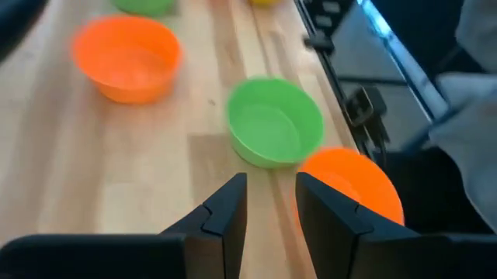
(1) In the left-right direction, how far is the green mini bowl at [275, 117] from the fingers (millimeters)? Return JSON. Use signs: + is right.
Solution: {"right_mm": 23}
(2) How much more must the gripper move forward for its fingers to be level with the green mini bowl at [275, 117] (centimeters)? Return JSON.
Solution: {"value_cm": 24.2}
